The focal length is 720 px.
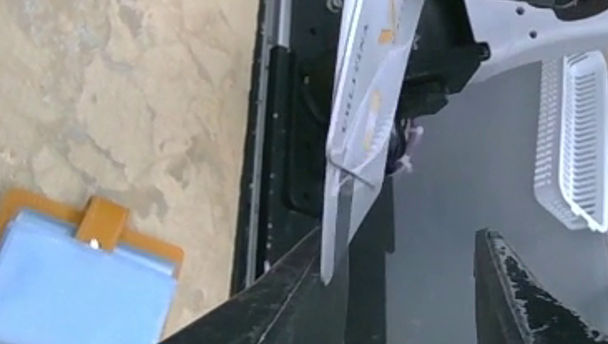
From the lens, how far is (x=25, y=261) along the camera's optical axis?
1.265 feet

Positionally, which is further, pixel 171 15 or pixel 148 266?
pixel 171 15

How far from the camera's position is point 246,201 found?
1.670 feet

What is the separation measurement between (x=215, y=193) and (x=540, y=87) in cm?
49.9

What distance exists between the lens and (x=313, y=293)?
4.17 inches

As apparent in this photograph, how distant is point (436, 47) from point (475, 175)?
26.3 cm

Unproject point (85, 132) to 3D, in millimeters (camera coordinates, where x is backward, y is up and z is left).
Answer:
(-446, 24, 123)

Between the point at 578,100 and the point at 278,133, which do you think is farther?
the point at 578,100

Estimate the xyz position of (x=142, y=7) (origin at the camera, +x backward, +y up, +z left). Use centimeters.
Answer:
(-49.5, 10.9, 10.4)

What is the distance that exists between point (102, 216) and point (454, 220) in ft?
1.113

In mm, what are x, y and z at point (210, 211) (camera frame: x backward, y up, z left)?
(-488, -25, 58)

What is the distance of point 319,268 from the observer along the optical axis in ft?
0.386

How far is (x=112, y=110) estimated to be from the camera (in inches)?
18.11

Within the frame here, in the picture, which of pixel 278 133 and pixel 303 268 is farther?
pixel 278 133

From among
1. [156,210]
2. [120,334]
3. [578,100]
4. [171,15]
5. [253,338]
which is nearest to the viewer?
[253,338]

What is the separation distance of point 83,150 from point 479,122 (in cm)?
41.5

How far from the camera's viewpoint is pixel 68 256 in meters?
0.398

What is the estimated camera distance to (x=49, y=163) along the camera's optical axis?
1.399ft

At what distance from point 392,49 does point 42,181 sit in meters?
0.324

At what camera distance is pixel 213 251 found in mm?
481

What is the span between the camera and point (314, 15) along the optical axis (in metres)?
0.590

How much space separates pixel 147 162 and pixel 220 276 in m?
0.086

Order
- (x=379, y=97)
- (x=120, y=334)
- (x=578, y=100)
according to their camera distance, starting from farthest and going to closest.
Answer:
(x=578, y=100) → (x=120, y=334) → (x=379, y=97)
